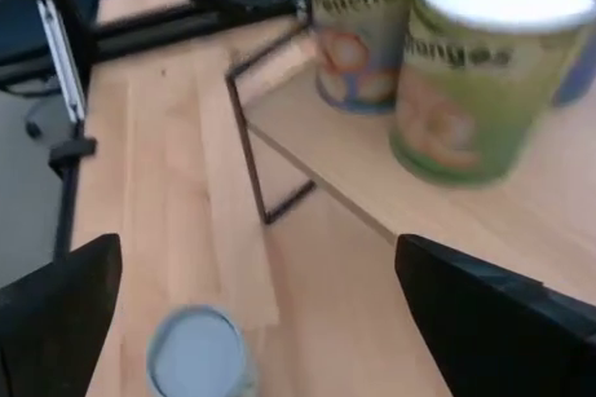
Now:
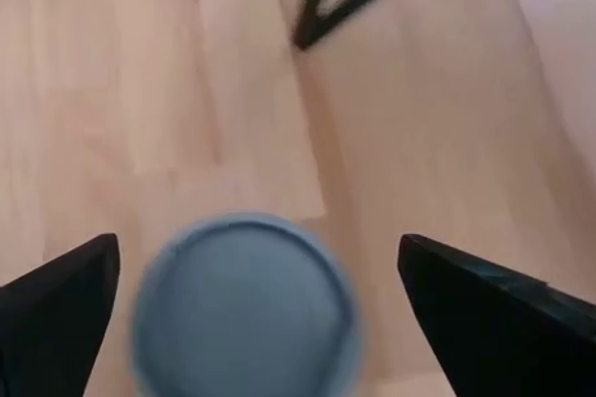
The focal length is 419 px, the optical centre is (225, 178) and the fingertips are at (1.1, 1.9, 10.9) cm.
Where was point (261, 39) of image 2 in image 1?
[244, 219]
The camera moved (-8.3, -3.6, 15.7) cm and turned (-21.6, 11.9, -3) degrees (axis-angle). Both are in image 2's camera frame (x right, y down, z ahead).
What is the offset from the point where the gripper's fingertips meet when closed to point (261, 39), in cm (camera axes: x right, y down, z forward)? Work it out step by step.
In image 1: (244, 219)
Lens distortion: small
With the camera's turn undone = (244, 219) rotated by (21.6, -11.9, 3) degrees = (156, 55)
Parallax in x = 156 - 261 = -105 px
Pixels from centre = 156 - 225 = -69 px
Depth = (focal length * move right - pixels from centre * move ahead) / parallax = (419 * (-8.3) - (-69) * 15.7) / (-105) = (-3477.7 - (-1083.3)) / (-105) = -2394.4 / (-105) = 22.8 cm
Right of the camera = (x - centre x) * depth / focal length = (261 - 225) * 22.8 / 419 = 2.0 cm
Down from the camera = (y - centre y) * depth / focal length = (39 - 178) * 22.8 / 419 = -7.6 cm
Offset = (right, down, depth) - fingertips = (2.0, -7.6, 22.8) - (1.1, 1.9, 10.9) = (0.9, -9.5, 11.9) cm
Between the fingers? no
